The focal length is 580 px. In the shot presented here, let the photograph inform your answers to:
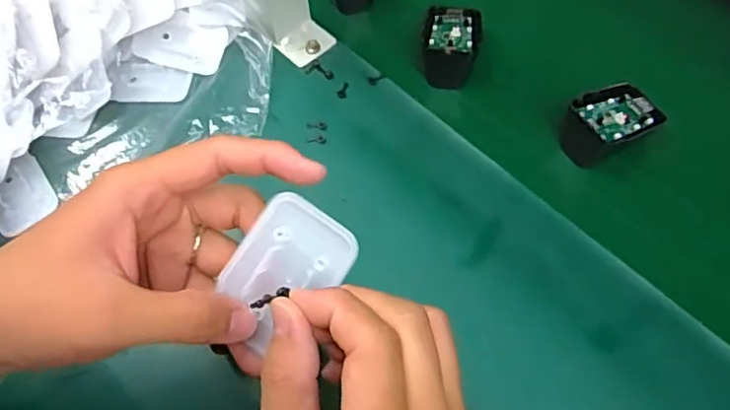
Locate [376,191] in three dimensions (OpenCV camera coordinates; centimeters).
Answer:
(0.8, -0.9, 40.1)

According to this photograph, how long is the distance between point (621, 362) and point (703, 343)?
0.050 m

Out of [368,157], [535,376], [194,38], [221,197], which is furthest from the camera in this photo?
[194,38]

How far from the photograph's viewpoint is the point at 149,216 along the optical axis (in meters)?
0.242

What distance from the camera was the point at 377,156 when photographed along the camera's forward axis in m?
0.413

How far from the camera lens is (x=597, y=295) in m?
0.359

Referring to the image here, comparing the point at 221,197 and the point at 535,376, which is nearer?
the point at 221,197

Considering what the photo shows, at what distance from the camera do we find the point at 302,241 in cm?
24.1

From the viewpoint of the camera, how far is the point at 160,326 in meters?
0.220

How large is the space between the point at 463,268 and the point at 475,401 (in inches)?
3.16

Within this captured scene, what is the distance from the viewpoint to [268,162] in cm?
23.8

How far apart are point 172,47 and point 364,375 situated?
13.82 inches

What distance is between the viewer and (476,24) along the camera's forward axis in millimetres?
457

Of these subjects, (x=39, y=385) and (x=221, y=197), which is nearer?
(x=221, y=197)

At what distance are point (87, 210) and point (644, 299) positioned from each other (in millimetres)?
313

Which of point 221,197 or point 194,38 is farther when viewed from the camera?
point 194,38

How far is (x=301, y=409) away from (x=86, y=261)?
0.097 meters

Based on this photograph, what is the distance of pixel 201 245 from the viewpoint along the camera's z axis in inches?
10.55

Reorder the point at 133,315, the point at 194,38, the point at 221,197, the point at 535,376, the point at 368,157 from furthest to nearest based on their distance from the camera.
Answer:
the point at 194,38, the point at 368,157, the point at 535,376, the point at 221,197, the point at 133,315

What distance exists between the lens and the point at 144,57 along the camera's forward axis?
1.497 feet

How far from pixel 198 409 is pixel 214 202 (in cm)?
16.1

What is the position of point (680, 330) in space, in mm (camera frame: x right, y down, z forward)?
(189, 75, 348)

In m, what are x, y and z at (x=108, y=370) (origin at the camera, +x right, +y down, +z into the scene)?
(-0.159, 0.102, 0.360)
